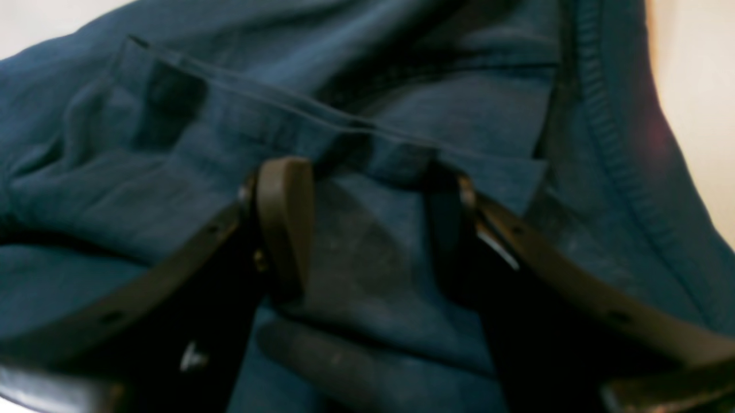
Q: Estimate how far from the lens the surface at (x=694, y=68) is. A rough figure will do.
A: About 5 inches from the camera.
Q: Where along the depth axis is the surface at (x=685, y=60), counting from the camera? A rough figure will do.
A: Around 5 inches.
Q: Out of the surface at (x=34, y=24) and the surface at (x=707, y=169), which one is the farther away?
A: That would be the surface at (x=34, y=24).
Q: How far away from the viewer does the surface at (x=695, y=129) sit? A rough figure will do.
A: It's 4 inches away.
Q: What's the z-distance of the surface at (x=731, y=169) from the camera? A rough figure will do.
A: It's 4 inches away.
Q: Estimate depth: the surface at (x=693, y=139). A rough figure will do.
A: Approximately 4 inches.
